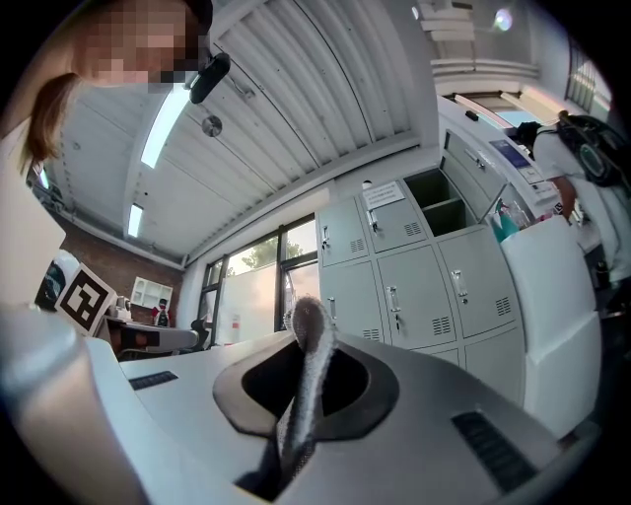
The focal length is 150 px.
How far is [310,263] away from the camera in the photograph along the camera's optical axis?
6.340ft

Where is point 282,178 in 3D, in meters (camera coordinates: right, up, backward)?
(-0.463, 1.077, -1.959)

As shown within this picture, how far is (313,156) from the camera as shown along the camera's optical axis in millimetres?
1715

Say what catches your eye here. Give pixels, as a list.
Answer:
- thin grey cloth (308,340)

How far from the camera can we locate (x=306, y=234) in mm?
2217

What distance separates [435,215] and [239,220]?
272.5 cm

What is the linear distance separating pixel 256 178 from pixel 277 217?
66.0 centimetres

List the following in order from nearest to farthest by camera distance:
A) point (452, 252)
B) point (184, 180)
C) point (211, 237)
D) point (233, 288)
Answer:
1. point (452, 252)
2. point (184, 180)
3. point (233, 288)
4. point (211, 237)

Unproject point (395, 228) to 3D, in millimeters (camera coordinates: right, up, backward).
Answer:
(420, 132, -714)

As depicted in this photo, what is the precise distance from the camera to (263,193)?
85.19 inches

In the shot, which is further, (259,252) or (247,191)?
(259,252)

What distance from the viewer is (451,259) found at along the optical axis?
524mm

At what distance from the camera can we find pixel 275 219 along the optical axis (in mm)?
2294

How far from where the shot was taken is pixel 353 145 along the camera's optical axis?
162.4 centimetres

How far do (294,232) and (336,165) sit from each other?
1180 mm

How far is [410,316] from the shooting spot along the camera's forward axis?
21.09 inches

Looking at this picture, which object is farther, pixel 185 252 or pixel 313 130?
pixel 185 252

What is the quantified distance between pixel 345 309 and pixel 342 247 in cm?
33.9
